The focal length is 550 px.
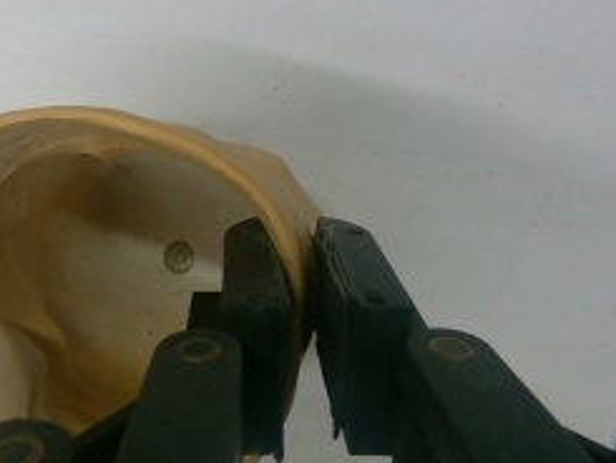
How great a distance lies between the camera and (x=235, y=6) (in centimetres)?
15.7

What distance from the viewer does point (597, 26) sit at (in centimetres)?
14.5

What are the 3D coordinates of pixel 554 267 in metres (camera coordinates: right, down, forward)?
(0.063, 0.009, 0.149)

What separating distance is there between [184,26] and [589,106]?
11.2cm

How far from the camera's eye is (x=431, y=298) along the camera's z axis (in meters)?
0.15

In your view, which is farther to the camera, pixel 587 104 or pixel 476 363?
pixel 587 104

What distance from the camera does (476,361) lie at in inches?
2.77

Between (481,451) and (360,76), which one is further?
(360,76)

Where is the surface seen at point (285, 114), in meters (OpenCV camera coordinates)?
(-0.007, -0.034, 0.157)

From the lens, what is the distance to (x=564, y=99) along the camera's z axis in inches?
5.77

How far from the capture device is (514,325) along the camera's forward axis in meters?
0.15

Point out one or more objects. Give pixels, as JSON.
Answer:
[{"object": "tan cup", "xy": [91, 242]}]

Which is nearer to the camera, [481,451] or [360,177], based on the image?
[481,451]

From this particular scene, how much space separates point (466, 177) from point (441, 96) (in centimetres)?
2.2

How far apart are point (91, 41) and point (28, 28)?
0.02 meters

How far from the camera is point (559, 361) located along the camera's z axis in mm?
150

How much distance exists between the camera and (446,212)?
0.498 feet
